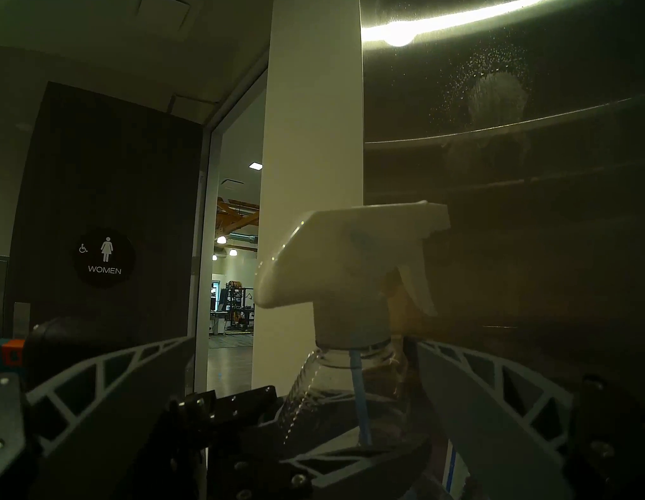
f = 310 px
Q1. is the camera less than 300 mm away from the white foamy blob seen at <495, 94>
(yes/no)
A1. yes

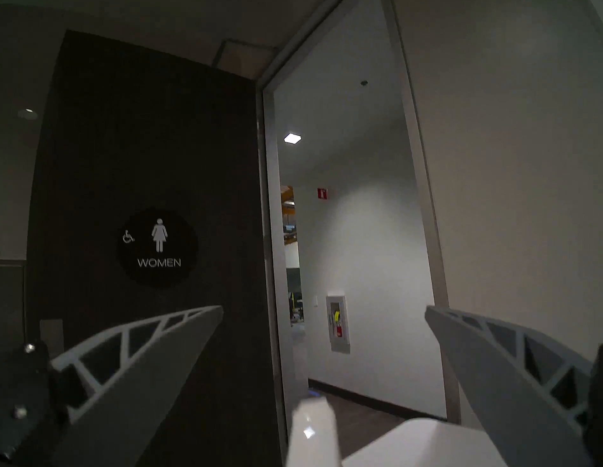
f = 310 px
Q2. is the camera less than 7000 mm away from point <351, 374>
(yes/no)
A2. yes

